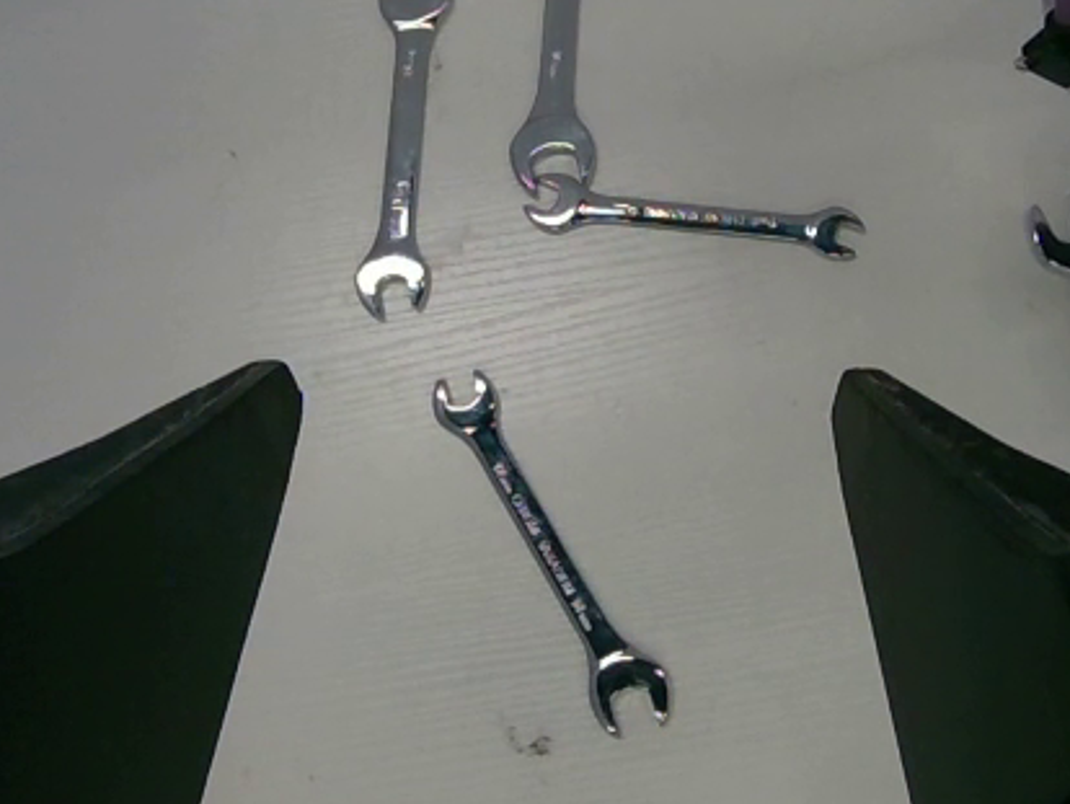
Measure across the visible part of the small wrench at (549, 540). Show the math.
True size ≈ 12.0 cm
Edges: (473, 398), (627, 686)
Size in pixels = √((627 - 473)² + (686 - 398)²) = 327 px
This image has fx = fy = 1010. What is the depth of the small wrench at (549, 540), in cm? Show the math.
Distance = focal length × true size / size in pixels = 1010 × 12.0 / 327 = 37.1 cm
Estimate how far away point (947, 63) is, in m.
0.419
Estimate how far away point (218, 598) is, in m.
0.121
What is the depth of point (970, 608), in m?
0.097
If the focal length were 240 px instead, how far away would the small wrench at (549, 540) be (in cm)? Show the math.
Distance = focal length × true size / size in pixels = 240 × 12.0 / 327 = 8.8 cm
